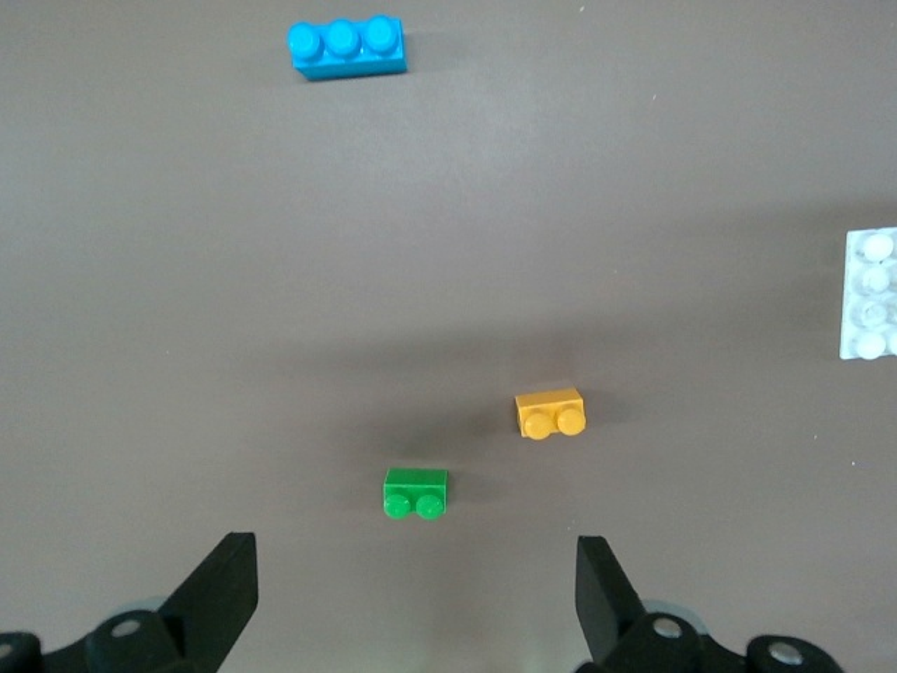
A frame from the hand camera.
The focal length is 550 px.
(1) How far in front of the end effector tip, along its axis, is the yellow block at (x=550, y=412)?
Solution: Around 35.4 cm.
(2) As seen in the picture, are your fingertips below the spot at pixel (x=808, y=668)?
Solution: No.
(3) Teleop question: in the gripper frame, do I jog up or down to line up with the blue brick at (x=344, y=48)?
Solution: Up.
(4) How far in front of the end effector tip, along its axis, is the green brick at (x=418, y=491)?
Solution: Around 36.8 cm.
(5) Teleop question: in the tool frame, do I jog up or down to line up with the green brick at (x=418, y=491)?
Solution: Down.
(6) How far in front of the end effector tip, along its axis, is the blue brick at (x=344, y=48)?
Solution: Around 30.3 cm.
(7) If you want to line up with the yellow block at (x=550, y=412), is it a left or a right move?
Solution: Right.
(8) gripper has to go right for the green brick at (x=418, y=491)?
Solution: No.
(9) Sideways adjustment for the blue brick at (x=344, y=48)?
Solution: Left: 7.9 cm.
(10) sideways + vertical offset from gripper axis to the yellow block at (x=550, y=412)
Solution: Right: 10.3 cm / down: 3.6 cm.
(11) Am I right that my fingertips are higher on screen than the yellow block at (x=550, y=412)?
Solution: No.
